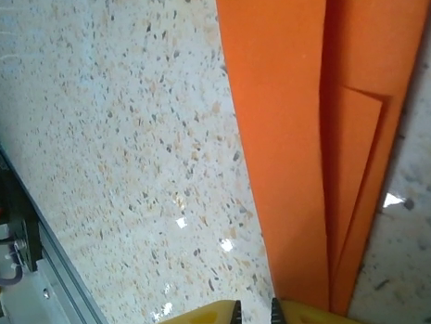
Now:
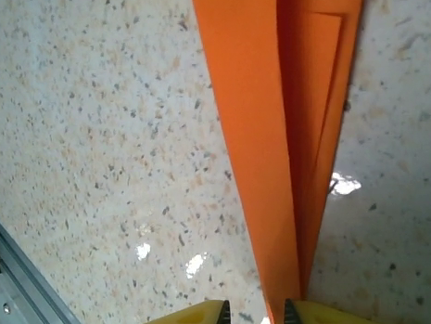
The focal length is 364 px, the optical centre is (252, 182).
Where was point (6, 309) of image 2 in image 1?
[45, 293]
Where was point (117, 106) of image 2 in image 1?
[153, 136]
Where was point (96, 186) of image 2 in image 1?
[130, 208]
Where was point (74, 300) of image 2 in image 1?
[105, 304]
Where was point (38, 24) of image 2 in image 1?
[81, 38]
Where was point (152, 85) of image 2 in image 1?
[189, 125]
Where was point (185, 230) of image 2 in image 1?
[216, 277]
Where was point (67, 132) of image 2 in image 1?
[104, 149]
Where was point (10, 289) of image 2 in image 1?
[50, 276]
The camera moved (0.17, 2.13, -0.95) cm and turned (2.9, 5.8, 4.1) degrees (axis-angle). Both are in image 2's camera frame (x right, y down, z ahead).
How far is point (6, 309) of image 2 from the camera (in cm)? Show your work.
Match in image 1: (45, 293)
Lens distortion: small
Corrected for the turn = (45, 293) rotated by (-2.9, -5.8, -4.1) degrees = (-1, 339)
Shift in y = 339 − 309 = 30 px
Pixels from centre = 339 − 182 = 157 px
Depth = (focal length × move down − pixels from centre × move ahead) ÷ shift = (364 × 2.13 − 157 × (-0.95)) ÷ 30 = (775.32 − (-149.15)) ÷ 30 = 924.47 ÷ 30 = 30.8 cm
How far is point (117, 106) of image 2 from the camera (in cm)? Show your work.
Match in image 1: (153, 136)
Lens distortion: small
Corrected for the turn = (153, 136) rotated by (-2.9, -5.8, -4.1) degrees = (110, 162)
Shift in y = 162 − 106 = 56 px
Pixels from centre = 162 − 182 = -20 px
Depth = (focal length × move down − pixels from centre × move ahead) ÷ shift = (364 × 2.13 − (-20) × (-0.95)) ÷ 56 = (775.32 − 19) ÷ 56 = 756.32 ÷ 56 = 13.5 cm
